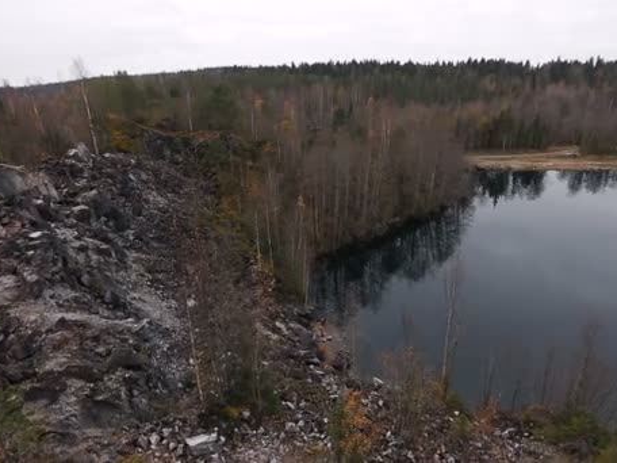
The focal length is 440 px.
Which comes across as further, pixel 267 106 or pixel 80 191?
pixel 267 106

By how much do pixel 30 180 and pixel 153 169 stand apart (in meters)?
17.5

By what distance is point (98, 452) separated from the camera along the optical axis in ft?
55.4

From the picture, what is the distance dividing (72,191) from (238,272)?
49.3 ft

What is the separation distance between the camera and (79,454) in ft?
53.7

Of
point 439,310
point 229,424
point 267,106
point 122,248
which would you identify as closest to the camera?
point 229,424

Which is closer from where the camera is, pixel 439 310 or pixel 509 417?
pixel 509 417

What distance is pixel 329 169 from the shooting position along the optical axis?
157ft

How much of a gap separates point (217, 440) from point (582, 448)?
16.2 m

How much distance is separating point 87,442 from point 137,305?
1087cm

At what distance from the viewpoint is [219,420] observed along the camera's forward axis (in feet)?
63.2

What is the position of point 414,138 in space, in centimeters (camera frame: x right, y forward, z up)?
(1410, 5812, 1226)

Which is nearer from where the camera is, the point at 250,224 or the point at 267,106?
the point at 250,224

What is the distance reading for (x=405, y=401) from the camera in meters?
20.4

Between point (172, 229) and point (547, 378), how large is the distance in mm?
30456

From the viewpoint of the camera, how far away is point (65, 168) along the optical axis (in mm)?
39361

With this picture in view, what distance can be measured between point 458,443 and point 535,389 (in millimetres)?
9585

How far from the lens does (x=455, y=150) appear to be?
64178 mm

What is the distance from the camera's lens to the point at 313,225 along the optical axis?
1868 inches

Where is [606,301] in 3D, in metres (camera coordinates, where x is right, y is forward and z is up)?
(25.98, 37.52, -6.06)

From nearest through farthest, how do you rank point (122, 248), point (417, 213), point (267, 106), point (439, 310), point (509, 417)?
point (509, 417) < point (122, 248) < point (439, 310) < point (417, 213) < point (267, 106)

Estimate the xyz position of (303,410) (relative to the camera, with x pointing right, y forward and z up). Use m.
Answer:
(-0.20, 21.34, -8.60)

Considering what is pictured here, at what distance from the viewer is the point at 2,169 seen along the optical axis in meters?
31.4
